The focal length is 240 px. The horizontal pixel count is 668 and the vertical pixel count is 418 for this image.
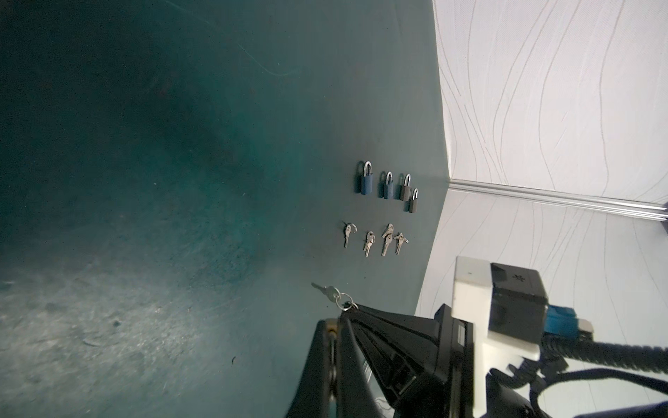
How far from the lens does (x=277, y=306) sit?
23.8cm

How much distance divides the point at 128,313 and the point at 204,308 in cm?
4.6

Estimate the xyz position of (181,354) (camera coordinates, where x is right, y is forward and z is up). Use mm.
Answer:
(-106, 165, -94)

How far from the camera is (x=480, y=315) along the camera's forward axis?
143 mm

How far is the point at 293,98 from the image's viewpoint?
0.20 metres

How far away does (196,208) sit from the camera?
0.505 ft

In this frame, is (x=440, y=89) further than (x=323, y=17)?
Yes

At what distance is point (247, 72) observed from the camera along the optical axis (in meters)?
0.17

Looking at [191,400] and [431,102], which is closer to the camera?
[191,400]

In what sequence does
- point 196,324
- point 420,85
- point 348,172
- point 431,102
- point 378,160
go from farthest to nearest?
point 431,102 → point 420,85 → point 378,160 → point 348,172 → point 196,324

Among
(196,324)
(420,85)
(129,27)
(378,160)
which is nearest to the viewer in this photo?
(129,27)

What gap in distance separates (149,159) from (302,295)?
19.3 cm

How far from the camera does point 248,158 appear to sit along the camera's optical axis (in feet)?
0.59

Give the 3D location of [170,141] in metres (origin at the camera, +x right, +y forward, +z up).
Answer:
(-0.095, 0.135, 0.037)

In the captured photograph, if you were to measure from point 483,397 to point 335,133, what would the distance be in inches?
9.47

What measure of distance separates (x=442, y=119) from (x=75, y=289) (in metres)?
0.75

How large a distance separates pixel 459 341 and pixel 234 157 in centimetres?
22.1

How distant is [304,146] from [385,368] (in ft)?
0.64

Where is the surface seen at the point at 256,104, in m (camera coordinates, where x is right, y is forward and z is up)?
(-0.059, 0.175, 0.075)

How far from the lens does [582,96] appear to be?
19.59 inches

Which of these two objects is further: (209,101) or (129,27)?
(209,101)

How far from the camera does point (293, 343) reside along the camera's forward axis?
27.0 centimetres

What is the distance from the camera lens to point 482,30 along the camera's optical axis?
0.46 metres
